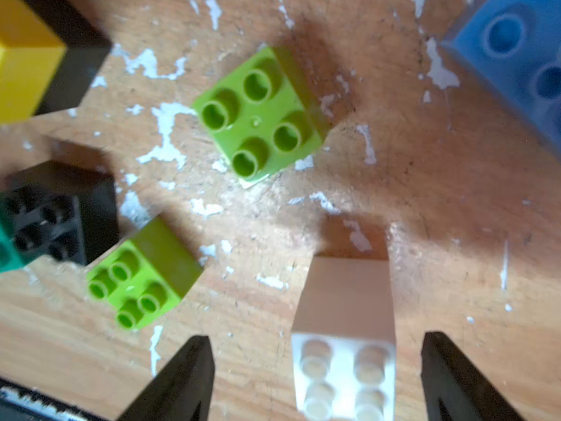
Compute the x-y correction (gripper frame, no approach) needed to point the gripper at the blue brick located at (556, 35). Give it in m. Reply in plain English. The alignment correction needed for the blue brick located at (556, 35) in gripper coordinates is 0.057 m right and 0.081 m up.
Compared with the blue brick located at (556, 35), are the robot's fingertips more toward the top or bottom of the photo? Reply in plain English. The robot's fingertips are closer to the bottom edge than the blue brick located at (556, 35).
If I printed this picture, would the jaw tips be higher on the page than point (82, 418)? Yes.
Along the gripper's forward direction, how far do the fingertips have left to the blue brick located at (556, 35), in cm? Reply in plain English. In the gripper's forward direction, the gap from the tips to the blue brick located at (556, 35) measures 2.0 cm.
